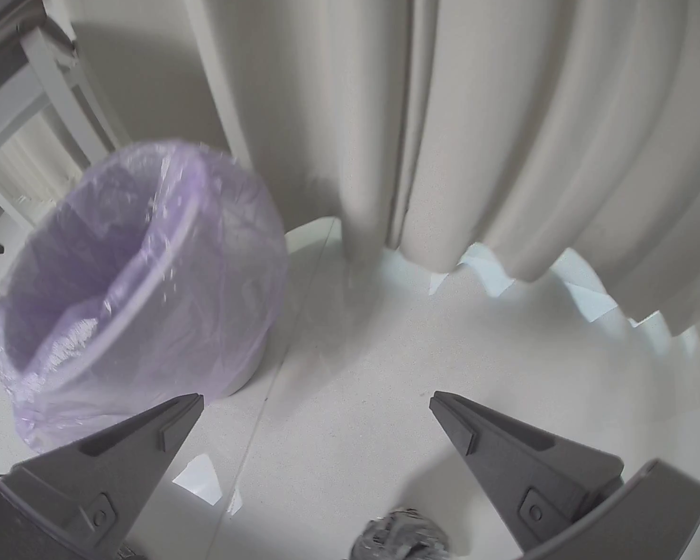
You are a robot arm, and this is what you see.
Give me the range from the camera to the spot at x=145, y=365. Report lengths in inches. 3.8
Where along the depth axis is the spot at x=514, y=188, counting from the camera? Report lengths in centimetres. 27.7
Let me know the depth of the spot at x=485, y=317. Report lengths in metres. 0.348
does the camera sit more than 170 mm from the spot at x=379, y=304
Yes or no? yes
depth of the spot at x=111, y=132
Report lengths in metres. 0.212
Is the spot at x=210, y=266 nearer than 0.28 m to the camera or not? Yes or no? yes
